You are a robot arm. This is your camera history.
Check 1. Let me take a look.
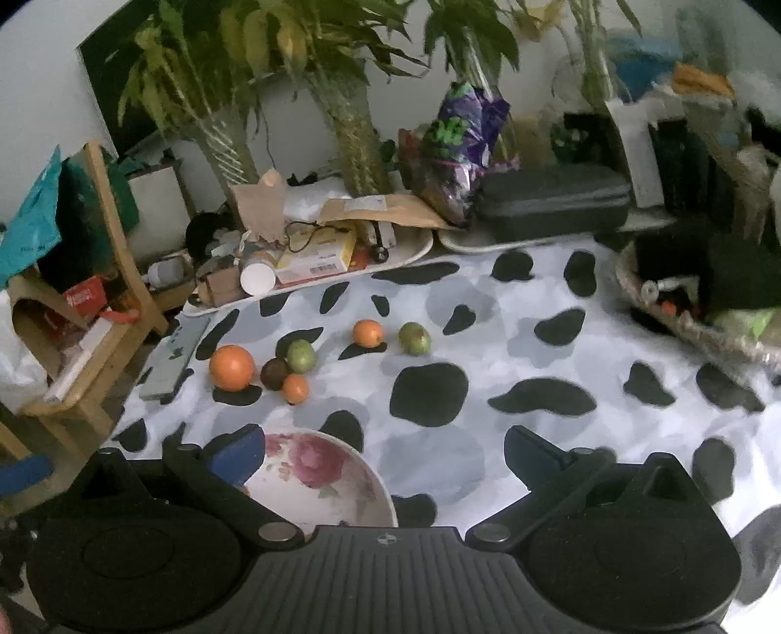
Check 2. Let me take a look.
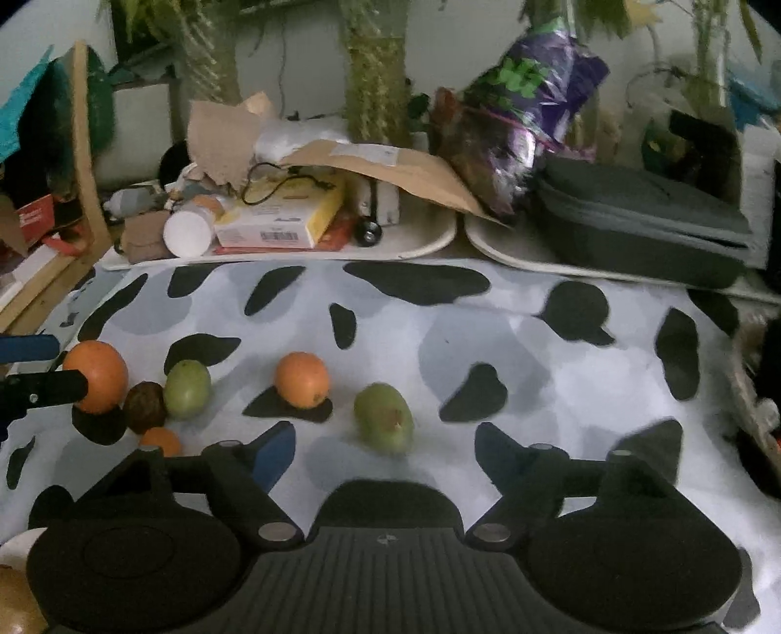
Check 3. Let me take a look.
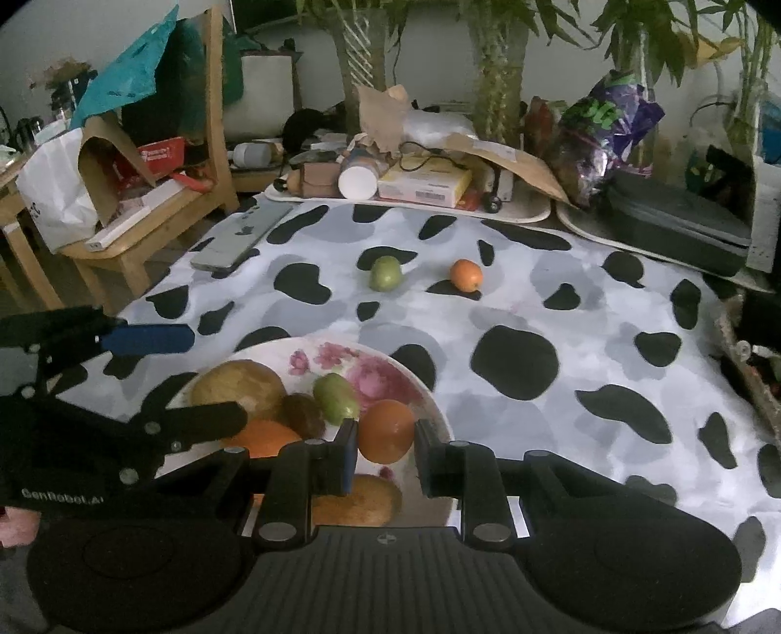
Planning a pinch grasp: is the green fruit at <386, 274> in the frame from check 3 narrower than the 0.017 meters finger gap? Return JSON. {"value": false}
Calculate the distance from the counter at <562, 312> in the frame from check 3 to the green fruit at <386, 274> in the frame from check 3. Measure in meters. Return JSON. {"value_m": 0.167}
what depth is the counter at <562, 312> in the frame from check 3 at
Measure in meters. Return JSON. {"value_m": 0.304}
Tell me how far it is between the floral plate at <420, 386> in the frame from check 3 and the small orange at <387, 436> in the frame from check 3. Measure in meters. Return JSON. {"value_m": 0.097}
